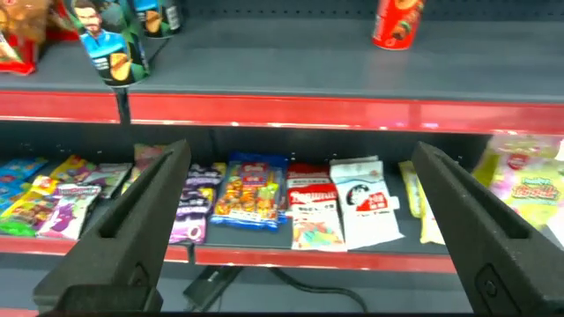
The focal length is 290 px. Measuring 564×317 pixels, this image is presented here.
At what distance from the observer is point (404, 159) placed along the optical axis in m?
0.854

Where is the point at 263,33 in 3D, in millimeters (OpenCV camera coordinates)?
(-33, -241, 537)

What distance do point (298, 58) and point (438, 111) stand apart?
0.218 metres

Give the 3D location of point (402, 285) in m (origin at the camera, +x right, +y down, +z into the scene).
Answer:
(0.424, 0.430, 1.021)

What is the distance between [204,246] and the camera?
680 millimetres

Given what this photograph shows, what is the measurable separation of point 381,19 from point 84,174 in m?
0.859

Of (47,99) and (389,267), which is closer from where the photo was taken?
(47,99)

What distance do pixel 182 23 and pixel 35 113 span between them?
12.22 inches

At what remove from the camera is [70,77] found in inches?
16.39

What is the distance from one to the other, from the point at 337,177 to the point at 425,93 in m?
0.402

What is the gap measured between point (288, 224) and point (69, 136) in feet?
2.333

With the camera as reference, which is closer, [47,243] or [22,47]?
[22,47]

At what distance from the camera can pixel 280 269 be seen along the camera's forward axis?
1.054 metres

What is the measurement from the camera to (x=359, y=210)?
2.317ft

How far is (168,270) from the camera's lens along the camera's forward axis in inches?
40.11

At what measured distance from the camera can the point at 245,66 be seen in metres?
0.439

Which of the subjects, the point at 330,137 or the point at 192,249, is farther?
the point at 330,137

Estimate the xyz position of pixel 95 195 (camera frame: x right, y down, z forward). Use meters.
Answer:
(-0.499, 0.084, 0.776)

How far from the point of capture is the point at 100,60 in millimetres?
370

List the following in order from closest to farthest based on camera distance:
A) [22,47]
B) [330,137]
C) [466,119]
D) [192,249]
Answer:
1. [466,119]
2. [22,47]
3. [192,249]
4. [330,137]

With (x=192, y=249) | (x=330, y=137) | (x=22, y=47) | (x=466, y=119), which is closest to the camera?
(x=466, y=119)

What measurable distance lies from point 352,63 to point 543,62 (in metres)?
0.297

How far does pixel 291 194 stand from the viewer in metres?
0.738
